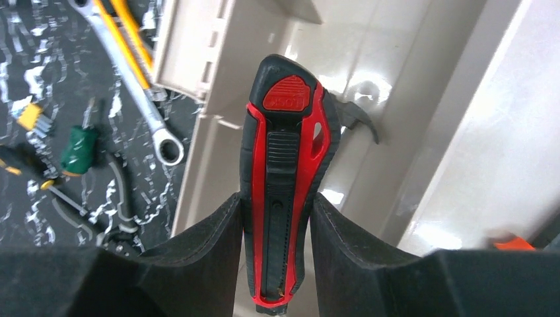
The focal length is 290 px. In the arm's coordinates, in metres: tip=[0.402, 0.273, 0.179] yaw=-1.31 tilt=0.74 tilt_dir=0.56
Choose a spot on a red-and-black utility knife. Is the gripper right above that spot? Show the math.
Red-and-black utility knife: at (284, 133)
Spot straight below the gripper: (265, 195)
Offset right in the picture ≈ 0.018 m
Offset up in the picture ≈ 0.035 m
Picture right, in the arm's axes = (cos(yaw), sin(yaw)) = (cos(-1.31), sin(-1.31)) = (0.258, -0.966)
Picture up, in the arm's axes = (-sin(yaw), cos(yaw)) = (0.966, 0.258)
Move = offset right × picture right + offset up × picture up = 0.018 × (0.258, -0.966) + 0.035 × (0.966, 0.258) = (0.038, -0.008) m
Target = tip + move = (0.402, 0.273) + (0.038, -0.008) = (0.440, 0.265) m
Distance to move = √(0.038² + (-0.008)²) = 0.039 m
Lined up (within 0.02 m)? 0.039 ≥ 0.02, so no
